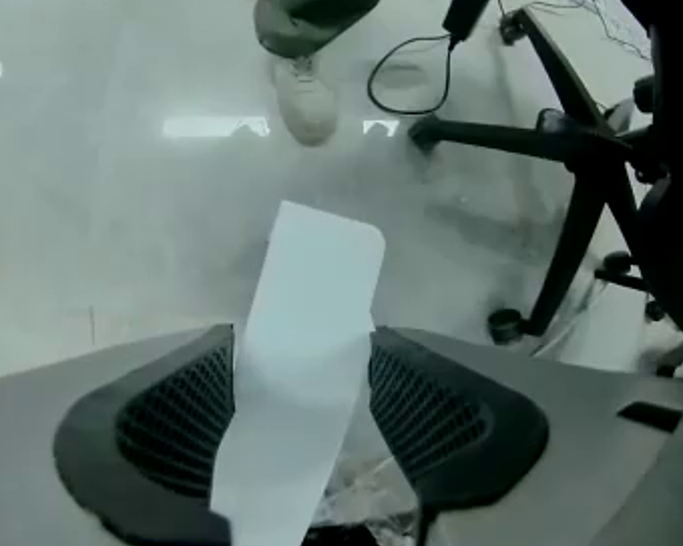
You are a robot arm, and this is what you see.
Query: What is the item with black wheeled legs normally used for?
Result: Sitting on, as an office chair
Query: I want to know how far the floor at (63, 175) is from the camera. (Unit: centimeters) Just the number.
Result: 37.9
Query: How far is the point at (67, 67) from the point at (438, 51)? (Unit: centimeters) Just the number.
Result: 70.7
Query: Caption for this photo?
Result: Gripper holding a white object above the floor
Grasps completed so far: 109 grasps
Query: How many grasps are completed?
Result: 109 grasps
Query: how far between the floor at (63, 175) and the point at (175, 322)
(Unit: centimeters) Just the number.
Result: 32.6
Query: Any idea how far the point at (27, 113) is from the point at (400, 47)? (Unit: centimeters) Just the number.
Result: 72.8
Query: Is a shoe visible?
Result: Yes, there is a light-coloured shoe on the floor.
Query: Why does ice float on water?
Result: Ice floats because it is less dense than liquid water.
